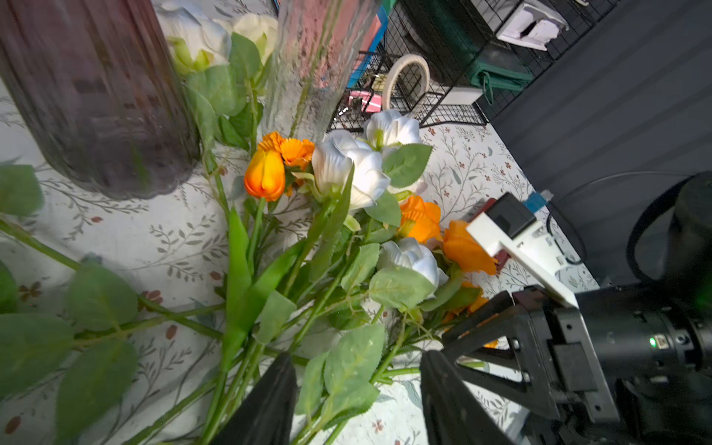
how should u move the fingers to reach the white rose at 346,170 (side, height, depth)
0.7 cm left, 3.2 cm up, 13.6 cm forward
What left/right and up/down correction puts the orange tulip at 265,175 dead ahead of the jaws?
7.7 cm left, 2.5 cm up
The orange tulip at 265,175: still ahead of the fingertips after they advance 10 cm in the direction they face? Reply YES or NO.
YES
